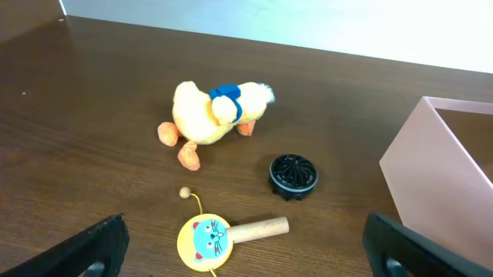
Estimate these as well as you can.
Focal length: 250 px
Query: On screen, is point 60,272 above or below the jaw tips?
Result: In the picture, point 60,272 is below the jaw tips.
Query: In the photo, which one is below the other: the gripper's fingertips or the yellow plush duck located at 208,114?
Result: In the photo, the gripper's fingertips are below the yellow plush duck located at 208,114.
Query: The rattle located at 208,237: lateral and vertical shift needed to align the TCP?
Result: Needs 3.4 cm to the left and 10.4 cm down to point at the rattle located at 208,237.
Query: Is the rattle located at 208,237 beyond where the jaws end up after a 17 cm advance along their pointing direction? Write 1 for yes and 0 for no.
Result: 0
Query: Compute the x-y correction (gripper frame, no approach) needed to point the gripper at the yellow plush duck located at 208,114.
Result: The alignment correction needed for the yellow plush duck located at 208,114 in the gripper frame is 4.3 cm to the left and 2.6 cm down.
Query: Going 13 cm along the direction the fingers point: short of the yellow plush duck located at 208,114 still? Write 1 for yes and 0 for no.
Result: 1
